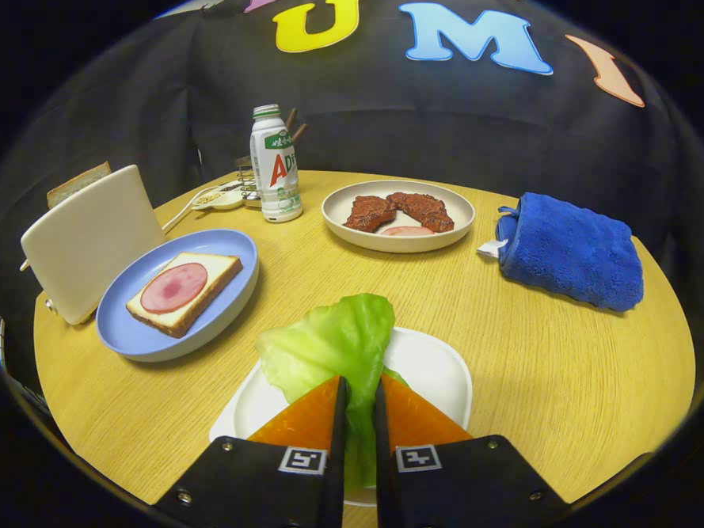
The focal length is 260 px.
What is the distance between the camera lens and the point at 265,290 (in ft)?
0.889

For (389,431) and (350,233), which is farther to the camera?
(350,233)

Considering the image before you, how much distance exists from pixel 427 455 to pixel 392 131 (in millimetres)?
701

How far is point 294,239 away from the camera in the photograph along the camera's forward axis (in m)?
0.360

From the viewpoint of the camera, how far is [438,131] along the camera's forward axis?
53.4 cm

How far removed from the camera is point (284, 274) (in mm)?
293

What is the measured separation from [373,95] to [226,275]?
2.059 feet

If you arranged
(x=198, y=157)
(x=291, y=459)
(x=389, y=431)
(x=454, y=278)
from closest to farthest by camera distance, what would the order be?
(x=291, y=459) → (x=389, y=431) → (x=454, y=278) → (x=198, y=157)

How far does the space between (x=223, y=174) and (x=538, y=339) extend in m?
1.061

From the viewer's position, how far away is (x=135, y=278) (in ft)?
0.903

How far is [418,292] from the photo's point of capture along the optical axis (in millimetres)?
257

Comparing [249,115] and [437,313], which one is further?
[249,115]

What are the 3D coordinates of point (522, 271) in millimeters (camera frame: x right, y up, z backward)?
(188, -6, -242)

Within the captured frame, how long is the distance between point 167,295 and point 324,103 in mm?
686

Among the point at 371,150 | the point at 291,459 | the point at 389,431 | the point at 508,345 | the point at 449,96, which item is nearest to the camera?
the point at 291,459

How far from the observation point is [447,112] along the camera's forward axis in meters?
0.499

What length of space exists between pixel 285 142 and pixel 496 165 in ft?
1.587

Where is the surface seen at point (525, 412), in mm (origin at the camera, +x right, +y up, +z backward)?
(134, -128, -133)

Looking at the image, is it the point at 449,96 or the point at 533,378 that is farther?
the point at 449,96

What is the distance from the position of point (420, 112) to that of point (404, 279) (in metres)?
0.534

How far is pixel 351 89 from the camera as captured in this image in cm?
55.4

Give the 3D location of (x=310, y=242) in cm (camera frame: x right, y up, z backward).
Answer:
(-5.7, 3.4, -35.2)

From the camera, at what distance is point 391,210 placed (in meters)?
0.373
